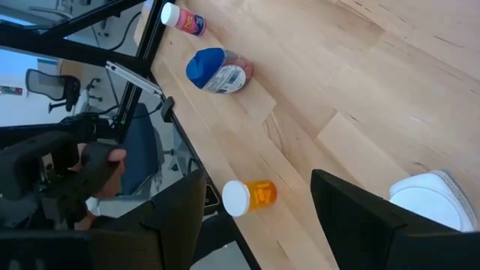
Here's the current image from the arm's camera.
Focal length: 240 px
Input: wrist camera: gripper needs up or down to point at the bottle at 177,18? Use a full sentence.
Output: To point right at the bottle at 177,18, the image-frame shift for the gripper is up.
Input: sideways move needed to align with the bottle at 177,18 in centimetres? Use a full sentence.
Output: The lateral shift required before the jaws line up with the bottle at 177,18 is 12.3cm left.
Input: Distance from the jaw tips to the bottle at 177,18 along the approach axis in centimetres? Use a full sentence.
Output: To be level with the bottle at 177,18, the gripper must still advance 39.6cm.
